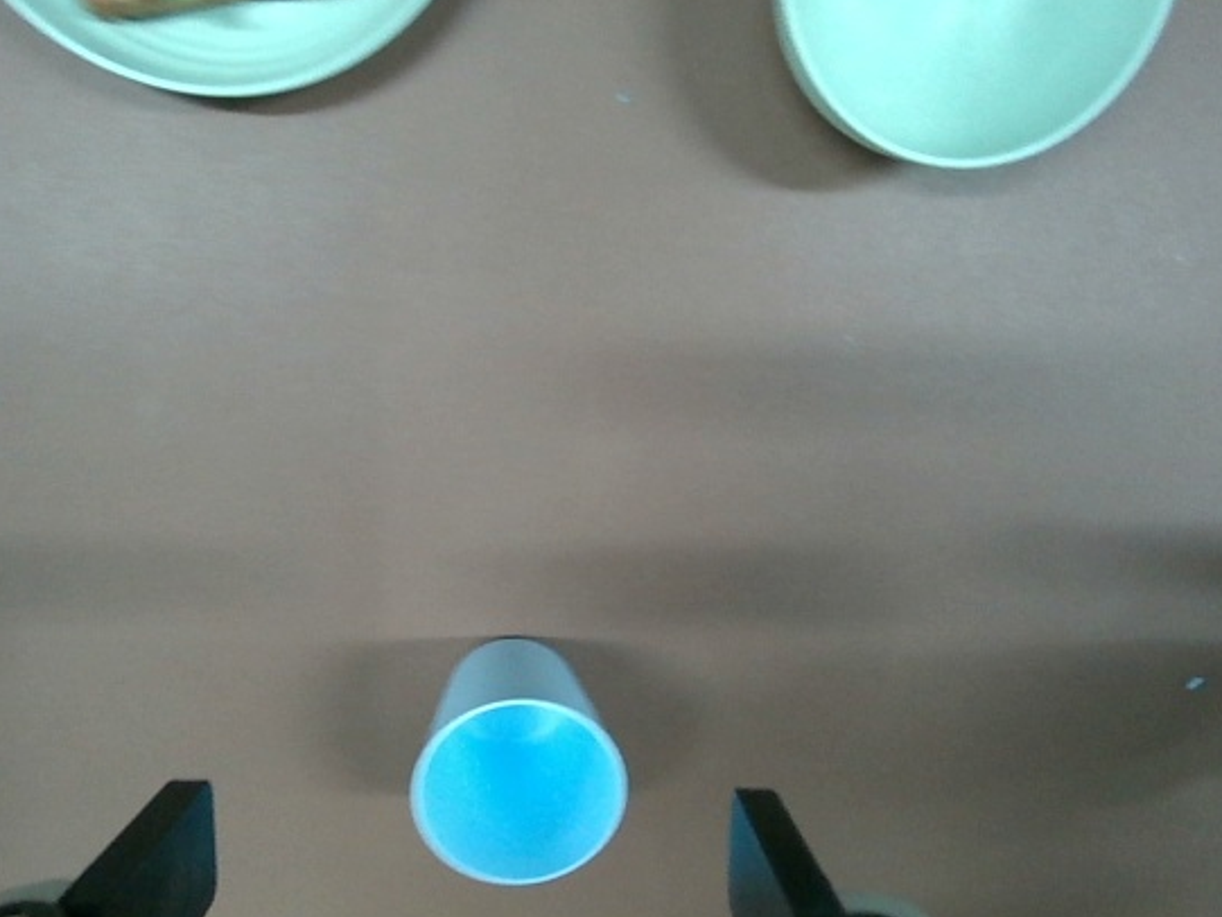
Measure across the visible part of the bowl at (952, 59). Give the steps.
True size ≈ 12.1 cm
Edges: (789, 59), (1144, 59)
Apparent size = 1144 - 789 = 355 px
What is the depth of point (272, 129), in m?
0.34
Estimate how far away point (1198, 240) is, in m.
0.37
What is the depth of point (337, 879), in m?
0.42
